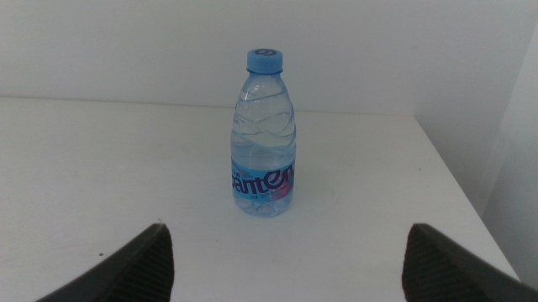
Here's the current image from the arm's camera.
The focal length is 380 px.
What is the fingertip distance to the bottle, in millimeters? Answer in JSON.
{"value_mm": 232}

